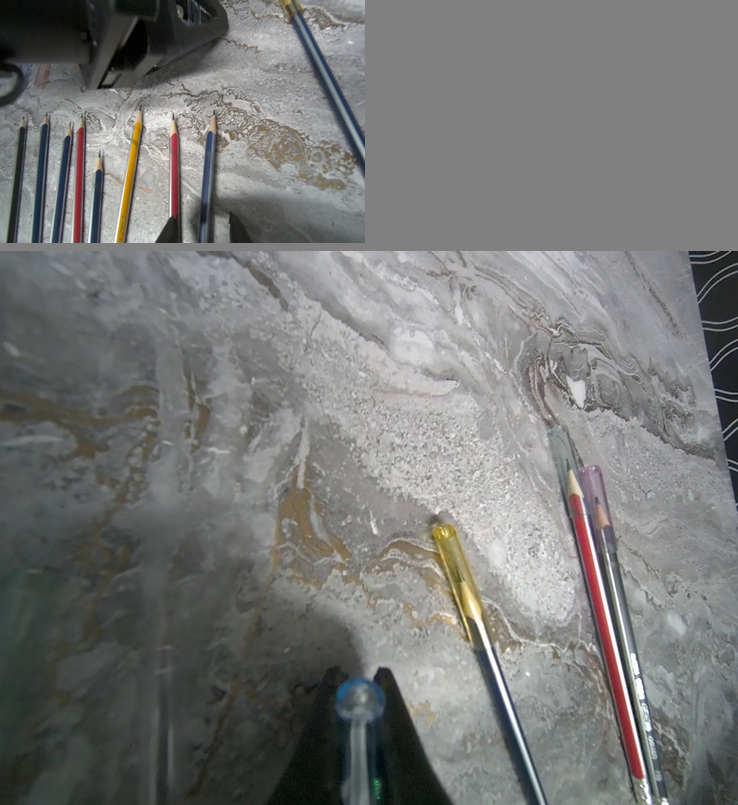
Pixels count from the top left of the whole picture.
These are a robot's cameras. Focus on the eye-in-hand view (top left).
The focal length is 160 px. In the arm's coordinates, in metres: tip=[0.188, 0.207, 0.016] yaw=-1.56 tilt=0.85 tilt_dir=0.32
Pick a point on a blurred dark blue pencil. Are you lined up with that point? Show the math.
Blurred dark blue pencil: pixel (207, 168)
Spot straight below the gripper: (211, 223)
Offset right in the picture ≈ -0.002 m
Offset up in the picture ≈ 0.033 m
Picture right, in the arm's axes = (cos(yaw), sin(yaw)) = (cos(-1.56), sin(-1.56)) = (0.011, -1.000)
Picture up, in the arm's axes = (-sin(yaw), cos(yaw)) = (1.000, 0.011)
Move = offset right * picture right + offset up * picture up = -0.002 * (0.011, -1.000) + 0.033 * (1.000, 0.011) = (0.033, 0.002) m
Target = tip + move = (0.188, 0.207) + (0.033, 0.002) = (0.221, 0.209) m
Length of the move = sqrt(0.033^2 + 0.002^2) = 0.033 m
Lined up (within 0.02 m)? 0.033 >= 0.02, so no
